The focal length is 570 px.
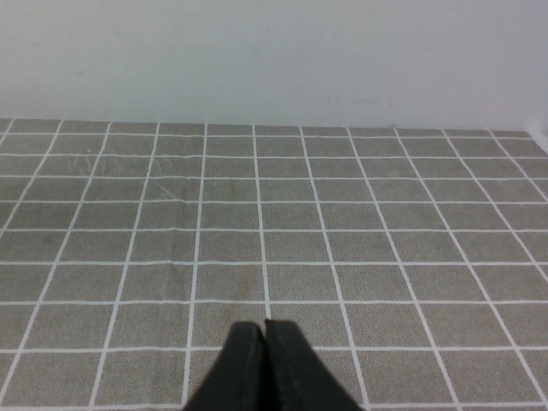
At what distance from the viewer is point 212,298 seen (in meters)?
0.39

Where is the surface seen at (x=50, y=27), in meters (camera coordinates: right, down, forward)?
(-0.216, -0.173, 0.546)

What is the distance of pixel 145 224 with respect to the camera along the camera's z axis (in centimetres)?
45.3

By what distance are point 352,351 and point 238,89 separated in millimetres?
333

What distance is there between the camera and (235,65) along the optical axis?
1.906 ft

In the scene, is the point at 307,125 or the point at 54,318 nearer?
the point at 54,318

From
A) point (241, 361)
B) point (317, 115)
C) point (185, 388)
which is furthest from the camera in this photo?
point (317, 115)

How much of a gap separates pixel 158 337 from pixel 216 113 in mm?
317

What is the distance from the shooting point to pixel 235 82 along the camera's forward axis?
1.943 feet

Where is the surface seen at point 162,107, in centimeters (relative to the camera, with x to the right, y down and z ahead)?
(-11.9, -10.5, 60.3)

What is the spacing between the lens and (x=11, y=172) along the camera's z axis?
50.5 cm

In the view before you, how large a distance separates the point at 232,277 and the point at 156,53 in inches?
10.80

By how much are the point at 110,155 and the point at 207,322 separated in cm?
24.4

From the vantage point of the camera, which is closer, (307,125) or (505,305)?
(505,305)

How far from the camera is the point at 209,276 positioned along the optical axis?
1.335 ft

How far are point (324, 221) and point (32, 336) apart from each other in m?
0.24

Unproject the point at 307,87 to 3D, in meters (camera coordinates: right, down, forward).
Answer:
(0.035, -0.124, 0.602)

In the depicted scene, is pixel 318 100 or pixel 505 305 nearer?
pixel 505 305

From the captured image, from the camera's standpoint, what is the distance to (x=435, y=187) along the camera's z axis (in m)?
0.54

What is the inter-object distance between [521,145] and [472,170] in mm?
95

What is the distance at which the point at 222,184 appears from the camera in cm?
51.3

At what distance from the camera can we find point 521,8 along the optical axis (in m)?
0.57

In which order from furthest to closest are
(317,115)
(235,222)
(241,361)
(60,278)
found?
(317,115)
(235,222)
(60,278)
(241,361)
